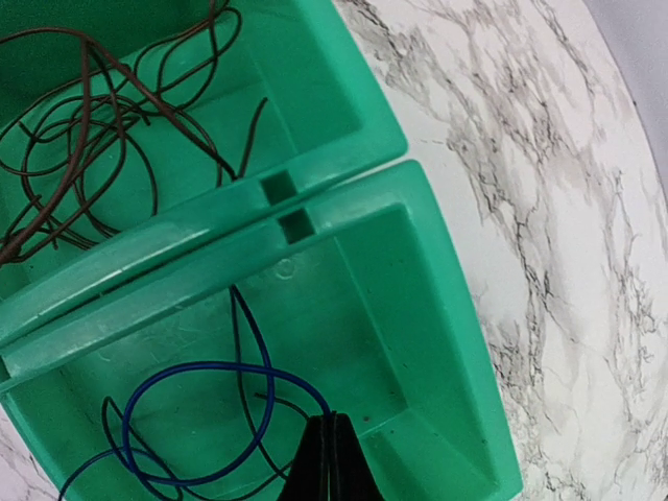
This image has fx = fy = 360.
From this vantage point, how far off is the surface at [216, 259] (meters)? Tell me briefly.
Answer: Seen from the camera, the surface at [216, 259] lies at a depth of 0.077 m.
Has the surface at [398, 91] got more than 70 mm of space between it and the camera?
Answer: yes
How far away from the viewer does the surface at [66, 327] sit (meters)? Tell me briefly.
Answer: The z-distance from the camera to the surface at [66, 327] is 0.069 m.
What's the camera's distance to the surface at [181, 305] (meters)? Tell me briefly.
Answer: The depth of the surface at [181, 305] is 0.075 m.
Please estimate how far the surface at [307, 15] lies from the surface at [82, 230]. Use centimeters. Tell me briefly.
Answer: From the surface at [307, 15] to the surface at [82, 230] it is 13.1 cm.
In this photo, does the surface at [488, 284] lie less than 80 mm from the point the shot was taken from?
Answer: no
